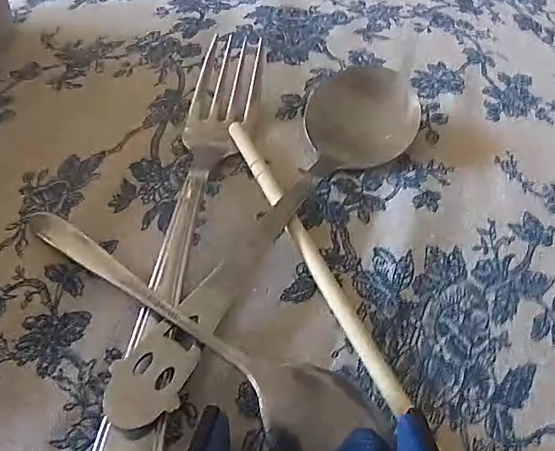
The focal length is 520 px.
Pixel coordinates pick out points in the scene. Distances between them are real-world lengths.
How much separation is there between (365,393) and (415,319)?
1.16 inches

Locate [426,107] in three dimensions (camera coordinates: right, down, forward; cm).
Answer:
(6.3, -5.2, 21.5)

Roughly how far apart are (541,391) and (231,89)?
0.537 ft

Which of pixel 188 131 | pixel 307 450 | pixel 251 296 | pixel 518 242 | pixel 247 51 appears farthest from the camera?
pixel 247 51

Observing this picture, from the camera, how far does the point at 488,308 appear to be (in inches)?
6.03

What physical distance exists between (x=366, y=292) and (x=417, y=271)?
1.9 centimetres

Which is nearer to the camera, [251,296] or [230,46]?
[251,296]

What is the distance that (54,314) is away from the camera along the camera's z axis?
143mm

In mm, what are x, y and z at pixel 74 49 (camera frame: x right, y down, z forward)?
(-100, -89, 234)

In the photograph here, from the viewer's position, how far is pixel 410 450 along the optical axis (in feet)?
0.332

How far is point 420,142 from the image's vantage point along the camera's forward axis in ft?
0.653

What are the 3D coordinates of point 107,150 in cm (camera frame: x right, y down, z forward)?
(-6.4, -2.9, 18.8)

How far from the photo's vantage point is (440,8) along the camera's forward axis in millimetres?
288

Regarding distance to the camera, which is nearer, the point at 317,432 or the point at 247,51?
the point at 317,432

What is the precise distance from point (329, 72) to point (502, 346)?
0.466 ft

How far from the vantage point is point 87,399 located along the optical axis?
12.8 centimetres

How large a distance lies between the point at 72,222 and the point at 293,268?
7.5 centimetres

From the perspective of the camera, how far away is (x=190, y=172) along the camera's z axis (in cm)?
17.8

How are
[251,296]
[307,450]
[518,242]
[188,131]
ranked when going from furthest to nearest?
[188,131]
[518,242]
[251,296]
[307,450]

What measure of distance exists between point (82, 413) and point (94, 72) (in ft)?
0.514

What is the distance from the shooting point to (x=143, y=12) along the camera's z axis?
25.9cm

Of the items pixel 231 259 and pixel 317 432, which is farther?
pixel 231 259

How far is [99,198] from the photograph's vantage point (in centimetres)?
17.1
